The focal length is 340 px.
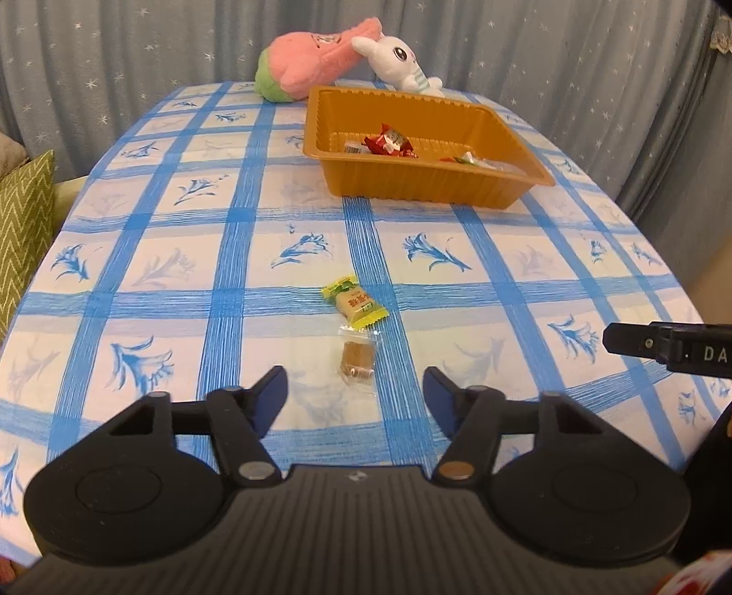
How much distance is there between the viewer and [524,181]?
1.013 ft

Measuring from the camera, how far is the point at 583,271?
317mm

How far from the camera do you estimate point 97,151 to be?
69.6 cm

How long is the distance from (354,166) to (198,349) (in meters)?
0.210

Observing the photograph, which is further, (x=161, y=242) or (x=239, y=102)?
(x=239, y=102)

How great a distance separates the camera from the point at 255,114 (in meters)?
0.489

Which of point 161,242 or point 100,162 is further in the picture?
point 100,162

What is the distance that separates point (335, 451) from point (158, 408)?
0.127 meters

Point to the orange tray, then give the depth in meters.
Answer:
(439, 183), 0.331 meters

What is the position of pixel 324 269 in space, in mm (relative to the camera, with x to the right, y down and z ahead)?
(-27, -16, 277)

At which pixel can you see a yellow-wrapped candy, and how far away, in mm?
[356, 302], 244 mm

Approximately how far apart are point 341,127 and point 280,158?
0.110 m

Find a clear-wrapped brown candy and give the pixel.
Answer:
(357, 362)

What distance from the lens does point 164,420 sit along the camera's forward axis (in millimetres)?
72

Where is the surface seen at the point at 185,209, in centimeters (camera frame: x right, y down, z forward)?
(-17.6, -8.1, 31.2)

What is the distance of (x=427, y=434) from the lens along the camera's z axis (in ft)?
0.633

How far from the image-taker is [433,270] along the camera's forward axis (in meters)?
0.290

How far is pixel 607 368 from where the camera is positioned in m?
0.234

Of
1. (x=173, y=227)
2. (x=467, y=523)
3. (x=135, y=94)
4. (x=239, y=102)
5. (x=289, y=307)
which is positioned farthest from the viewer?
(x=135, y=94)

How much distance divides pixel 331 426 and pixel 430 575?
0.163 meters
